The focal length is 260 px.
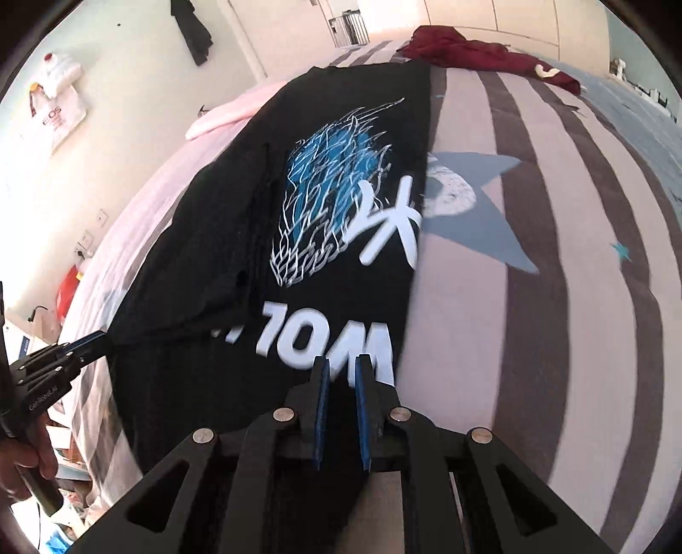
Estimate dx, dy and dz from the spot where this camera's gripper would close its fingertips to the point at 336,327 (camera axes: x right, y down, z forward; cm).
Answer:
(-0.4, -1.9, 0.9)

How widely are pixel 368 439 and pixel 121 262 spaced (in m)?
0.407

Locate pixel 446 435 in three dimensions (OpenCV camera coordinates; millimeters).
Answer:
(31, 42, 67)

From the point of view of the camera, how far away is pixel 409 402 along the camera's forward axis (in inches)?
4.46

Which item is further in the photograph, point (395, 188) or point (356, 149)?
point (356, 149)

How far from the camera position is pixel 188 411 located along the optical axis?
13.5 centimetres

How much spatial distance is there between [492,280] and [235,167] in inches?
10.40

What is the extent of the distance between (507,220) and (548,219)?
0.036m

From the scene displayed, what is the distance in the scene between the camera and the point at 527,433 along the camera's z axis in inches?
3.47

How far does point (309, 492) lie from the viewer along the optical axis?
9.2 centimetres

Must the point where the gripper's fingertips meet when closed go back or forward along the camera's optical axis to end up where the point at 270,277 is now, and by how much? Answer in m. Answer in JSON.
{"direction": "forward", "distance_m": 0.040}

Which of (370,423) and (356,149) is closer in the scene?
(370,423)

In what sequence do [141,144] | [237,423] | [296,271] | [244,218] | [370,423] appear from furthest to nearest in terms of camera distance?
[141,144] → [244,218] → [296,271] → [237,423] → [370,423]

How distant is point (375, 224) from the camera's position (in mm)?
164

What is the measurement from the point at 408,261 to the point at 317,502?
131 millimetres

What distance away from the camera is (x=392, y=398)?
0.086 m

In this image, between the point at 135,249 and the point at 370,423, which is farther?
the point at 135,249

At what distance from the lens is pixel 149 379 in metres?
0.147

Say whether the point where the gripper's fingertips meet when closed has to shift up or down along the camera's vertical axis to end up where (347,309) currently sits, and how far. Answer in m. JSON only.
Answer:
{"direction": "up", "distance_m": 0.028}

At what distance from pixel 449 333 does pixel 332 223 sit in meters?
0.104

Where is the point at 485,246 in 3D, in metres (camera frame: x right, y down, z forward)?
(0.086, -0.029, 0.141)

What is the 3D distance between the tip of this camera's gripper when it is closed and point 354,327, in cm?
2.1

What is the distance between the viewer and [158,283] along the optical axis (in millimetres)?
193

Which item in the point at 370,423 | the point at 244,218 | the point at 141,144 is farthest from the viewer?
the point at 141,144

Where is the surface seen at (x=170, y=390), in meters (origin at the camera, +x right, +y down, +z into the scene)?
(-0.115, 0.065, 0.142)

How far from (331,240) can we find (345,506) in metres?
0.151

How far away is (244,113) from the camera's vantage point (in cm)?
42.6
